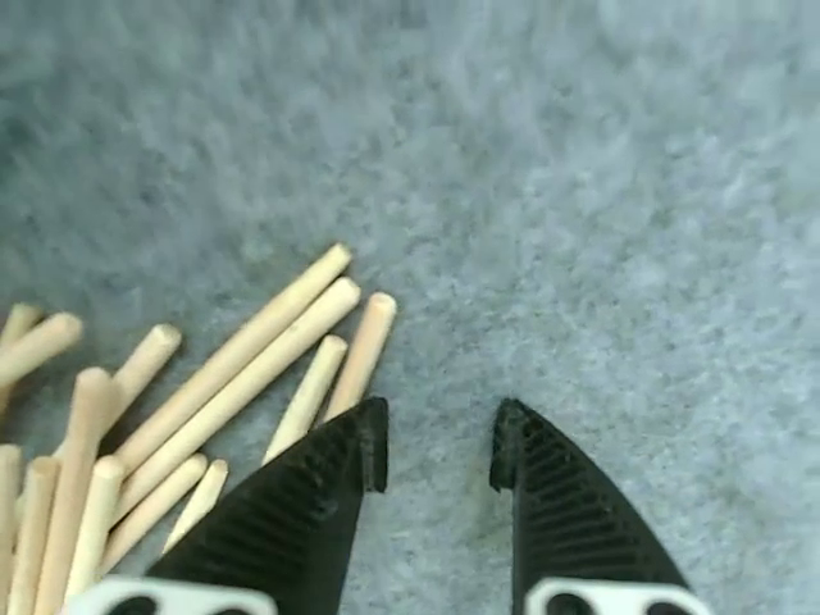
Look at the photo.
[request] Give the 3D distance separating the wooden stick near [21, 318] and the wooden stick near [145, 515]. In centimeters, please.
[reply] 4.8 cm.
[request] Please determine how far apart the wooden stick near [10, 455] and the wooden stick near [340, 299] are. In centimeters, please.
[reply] 7.3 cm.
